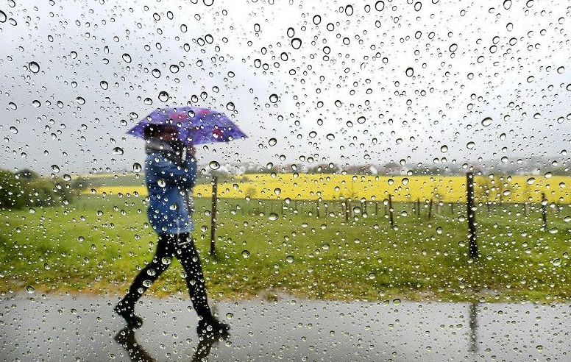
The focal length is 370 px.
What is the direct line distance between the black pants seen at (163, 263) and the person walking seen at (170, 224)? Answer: Approx. 1.1 feet.
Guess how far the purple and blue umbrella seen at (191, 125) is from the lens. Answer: Approx. 9.3 feet.
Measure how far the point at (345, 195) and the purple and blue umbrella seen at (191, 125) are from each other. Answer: Approx. 4.4 feet.
